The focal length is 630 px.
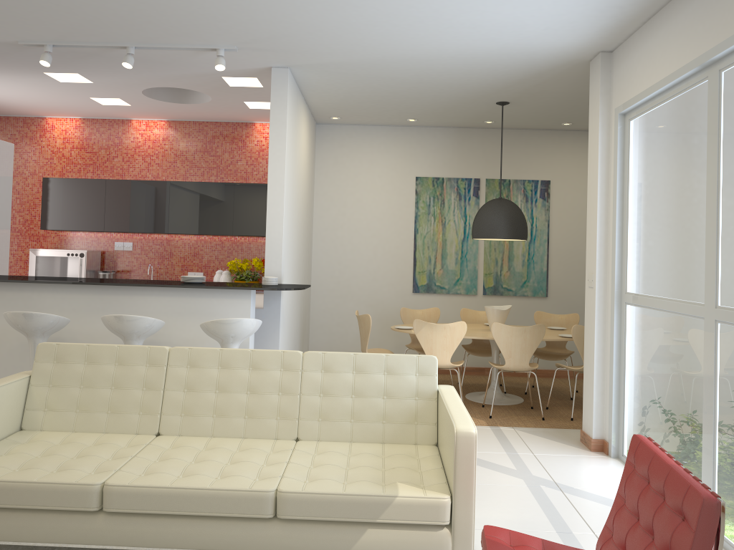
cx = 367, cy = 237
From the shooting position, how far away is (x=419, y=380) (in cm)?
364

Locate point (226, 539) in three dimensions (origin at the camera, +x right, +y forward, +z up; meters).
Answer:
(-0.63, 2.82, -1.34)

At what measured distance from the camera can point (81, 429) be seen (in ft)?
11.7

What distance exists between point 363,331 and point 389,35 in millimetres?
3044

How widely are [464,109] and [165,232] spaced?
13.0ft

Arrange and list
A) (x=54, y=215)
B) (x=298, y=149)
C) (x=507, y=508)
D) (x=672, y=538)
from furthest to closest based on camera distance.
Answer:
(x=54, y=215) > (x=298, y=149) > (x=507, y=508) > (x=672, y=538)

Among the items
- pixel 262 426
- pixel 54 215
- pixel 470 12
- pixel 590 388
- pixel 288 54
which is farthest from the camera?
pixel 54 215

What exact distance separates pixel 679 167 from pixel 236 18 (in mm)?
3205

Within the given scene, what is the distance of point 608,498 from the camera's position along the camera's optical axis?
4029 mm

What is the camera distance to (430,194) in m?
8.21

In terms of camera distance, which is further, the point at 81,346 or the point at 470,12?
the point at 470,12

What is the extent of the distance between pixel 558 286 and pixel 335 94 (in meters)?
3.80

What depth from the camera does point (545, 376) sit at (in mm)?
8116

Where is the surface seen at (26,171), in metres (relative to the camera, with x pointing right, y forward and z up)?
(-4.48, 8.35, 0.87)

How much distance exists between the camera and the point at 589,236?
17.2 ft

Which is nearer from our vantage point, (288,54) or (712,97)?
(712,97)

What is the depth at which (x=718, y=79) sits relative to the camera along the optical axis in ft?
11.7

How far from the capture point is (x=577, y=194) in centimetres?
818

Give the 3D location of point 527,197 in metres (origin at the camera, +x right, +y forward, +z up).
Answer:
(2.07, 8.18, 0.52)

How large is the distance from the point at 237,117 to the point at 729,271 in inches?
242

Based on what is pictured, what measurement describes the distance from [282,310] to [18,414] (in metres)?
2.57

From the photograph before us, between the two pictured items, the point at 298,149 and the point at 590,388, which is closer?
the point at 590,388

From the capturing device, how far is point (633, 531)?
7.43 ft
